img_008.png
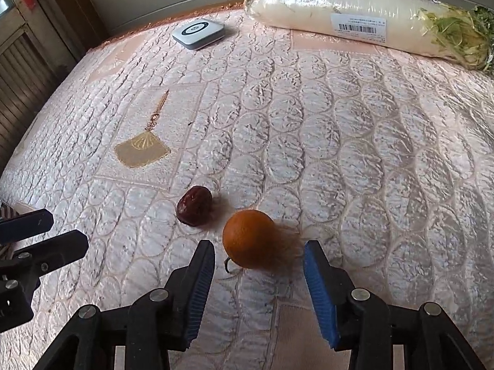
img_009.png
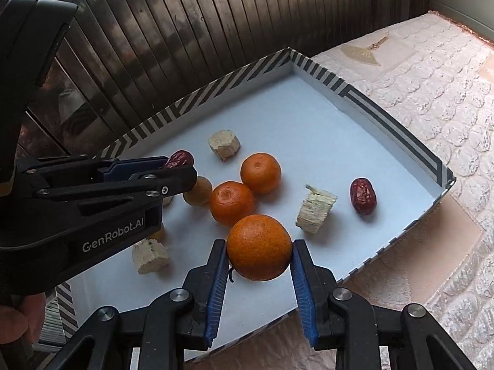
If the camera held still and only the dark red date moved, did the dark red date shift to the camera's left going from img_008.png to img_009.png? no
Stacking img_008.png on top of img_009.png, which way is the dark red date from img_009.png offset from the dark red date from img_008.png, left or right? right
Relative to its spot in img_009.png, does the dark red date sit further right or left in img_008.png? left
